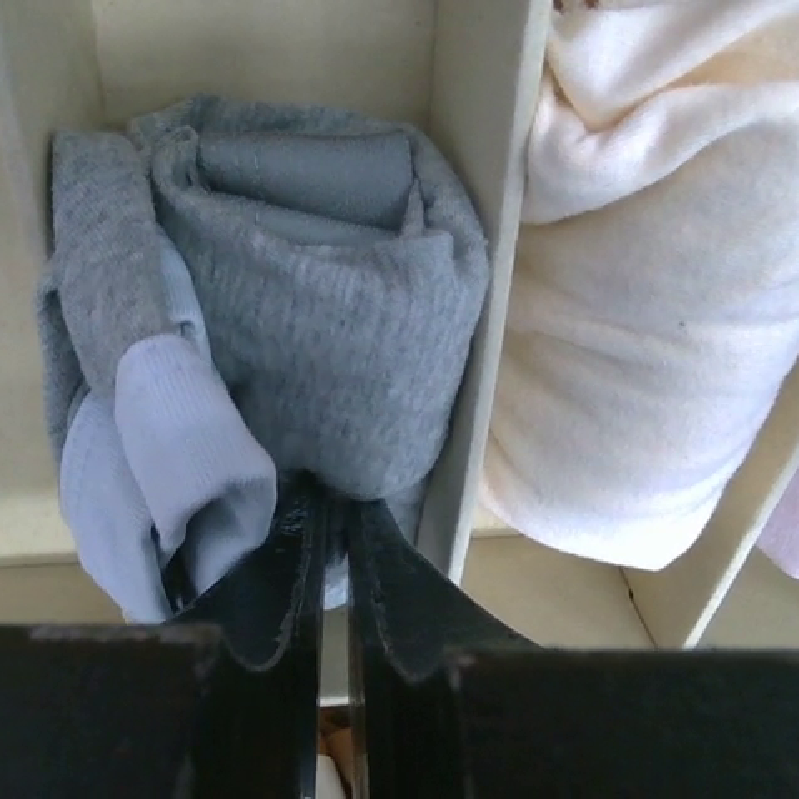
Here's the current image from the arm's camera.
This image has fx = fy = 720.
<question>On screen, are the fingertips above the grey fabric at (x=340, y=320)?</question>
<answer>No.</answer>
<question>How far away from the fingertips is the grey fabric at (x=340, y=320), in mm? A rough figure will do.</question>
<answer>64 mm, roughly.</answer>
